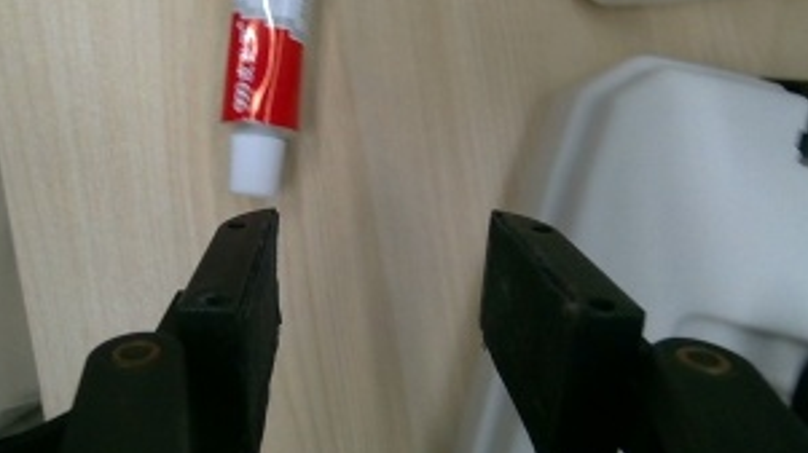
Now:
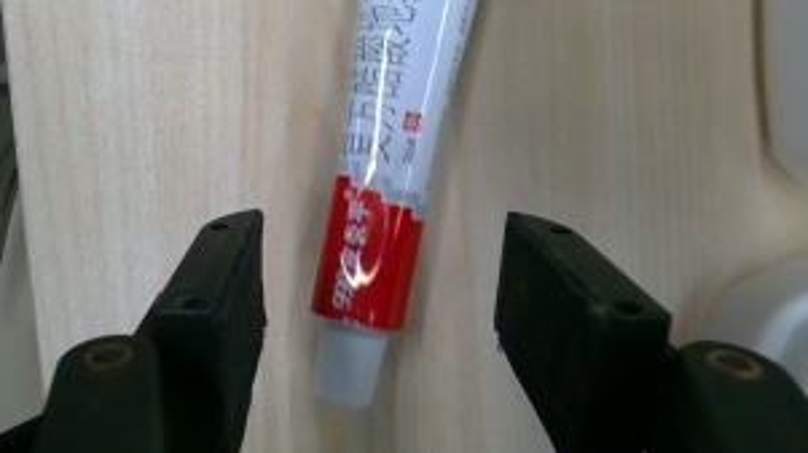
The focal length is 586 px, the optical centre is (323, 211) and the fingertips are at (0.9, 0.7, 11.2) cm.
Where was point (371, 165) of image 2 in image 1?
[255, 1]
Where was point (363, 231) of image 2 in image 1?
[253, 51]
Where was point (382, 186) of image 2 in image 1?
[265, 15]
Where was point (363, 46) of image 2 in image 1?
out of view
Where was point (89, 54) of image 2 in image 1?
out of view
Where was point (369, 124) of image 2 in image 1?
out of view
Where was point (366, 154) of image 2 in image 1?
out of view
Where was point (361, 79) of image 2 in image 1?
out of view
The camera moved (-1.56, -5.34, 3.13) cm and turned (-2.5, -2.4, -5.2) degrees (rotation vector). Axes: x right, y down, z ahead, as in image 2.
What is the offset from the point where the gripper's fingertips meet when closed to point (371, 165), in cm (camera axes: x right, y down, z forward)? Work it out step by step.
In image 1: (255, 1)
Lens distortion: small
With the camera's turn undone = (255, 1) rotated by (2.5, 2.4, 5.2) degrees = (300, -32)
Disparity in y = -32 - 165 = -197 px
Pixels from centre = -32 - 211 = -243 px
Depth = (focal length * move down - pixels from centre * move ahead) / disparity = (586 * (-5.34) - (-243) * 3.13) / (-197) = (-3129.24 - (-760.59)) / (-197) = -2368.65 / (-197) = 12.0 cm
Right of the camera = (x - centre x) * depth / focal length = (371 - 323) * 12.0 / 586 = 1.0 cm
Down from the camera = (y - centre y) * depth / focal length = (165 - 211) * 12.0 / 586 = -0.9 cm
Offset = (right, down, depth) - fingertips = (1.0, -0.9, 12.0) - (0.9, 0.7, 11.2) = (0.1, -1.6, 0.8) cm
Between the fingers? maybe
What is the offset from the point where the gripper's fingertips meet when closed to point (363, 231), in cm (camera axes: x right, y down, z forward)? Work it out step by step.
In image 1: (253, 51)
Lens distortion: small
With the camera's turn undone = (253, 51) rotated by (2.5, 2.4, 5.2) degrees = (293, 19)
Disparity in y = 19 - 231 = -212 px
Pixels from centre = 19 - 211 = -192 px
Depth = (focal length * move down - pixels from centre * move ahead) / disparity = (586 * (-5.34) - (-192) * 3.13) / (-212) = (-3129.24 - (-600.96)) / (-212) = -2528.28 / (-212) = 11.9 cm
Right of the camera = (x - centre x) * depth / focal length = (363 - 323) * 11.9 / 586 = 0.8 cm
Down from the camera = (y - centre y) * depth / focal length = (231 - 211) * 11.9 / 586 = 0.4 cm
Offset = (right, down, depth) - fingertips = (0.8, 0.4, 11.9) - (0.9, 0.7, 11.2) = (-0.1, -0.3, 0.7) cm
Between the fingers? maybe
